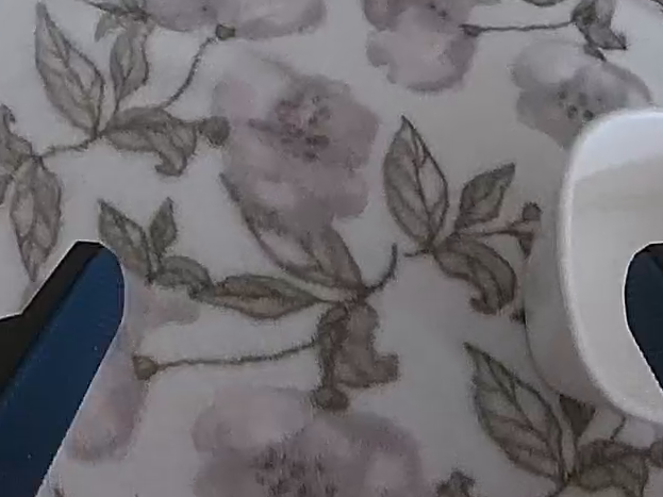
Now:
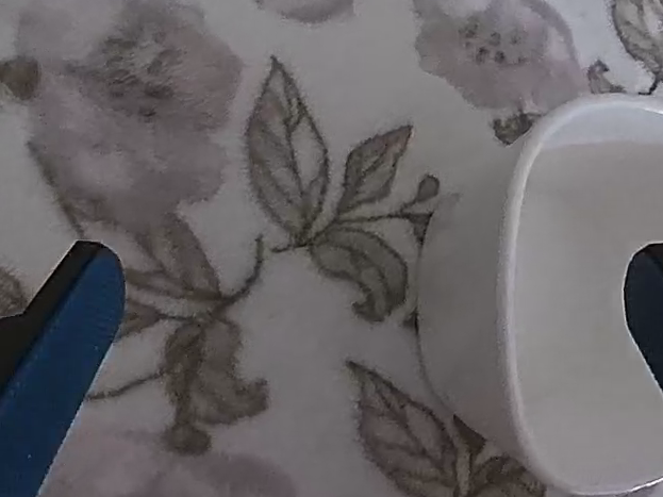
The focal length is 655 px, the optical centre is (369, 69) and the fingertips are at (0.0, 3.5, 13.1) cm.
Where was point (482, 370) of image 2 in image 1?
[568, 357]
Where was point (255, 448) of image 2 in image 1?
[386, 410]
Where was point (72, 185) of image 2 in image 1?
[253, 203]
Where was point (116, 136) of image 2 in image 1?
[286, 171]
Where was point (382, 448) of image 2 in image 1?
[495, 420]
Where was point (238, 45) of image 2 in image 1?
[376, 107]
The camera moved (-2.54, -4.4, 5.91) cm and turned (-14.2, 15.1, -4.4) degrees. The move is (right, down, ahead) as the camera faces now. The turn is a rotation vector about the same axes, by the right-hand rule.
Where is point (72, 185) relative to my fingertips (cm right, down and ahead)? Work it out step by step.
Match in image 1: (253, 203)
Lens distortion: large, but it mostly cancels out here
With the camera's turn undone = (253, 203) rotated by (14.2, -15.1, 4.4) degrees = (60, 26)
Parallax in y = 26 - 185 = -159 px
Pixels from centre = 26 - 69 = -43 px
Depth = (focal length * move down - pixels from centre * move ahead) / parallax = (655 * (-4.4) - (-43) * 5.91) / (-159) = (-2882 - (-254.13)) / (-159) = -2627.87 / (-159) = 16.5 cm
Right of the camera ≈ -8.2 cm
Down from the camera ≈ 3.2 cm
Offset = (right, down, depth) - fingertips = (-8.2, 3.2, 16.5) - (0.0, 3.5, 13.1) = (-8.2, -0.3, 3.4) cm
Between the fingers? no
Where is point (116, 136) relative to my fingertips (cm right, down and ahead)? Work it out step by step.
Match in image 1: (286, 171)
Lens distortion: large, but it mostly cancels out here
With the camera's turn undone = (286, 171) rotated by (14.2, -15.1, 4.4) degrees = (99, -6)
Parallax in y = -6 - 136 = -142 px
Pixels from centre = -6 - 69 = -75 px
Depth = (focal length * move down - pixels from centre * move ahead) / parallax = (655 * (-4.4) - (-75) * 5.91) / (-142) = (-2882 - (-443.25)) / (-142) = -2438.75 / (-142) = 17.2 cm
Right of the camera ≈ -7.1 cm
Down from the camera ≈ 1.9 cm
Offset = (right, down, depth) - fingertips = (-7.1, 1.9, 17.2) - (0.0, 3.5, 13.1) = (-7.1, -1.6, 4.1) cm
Between the fingers? no
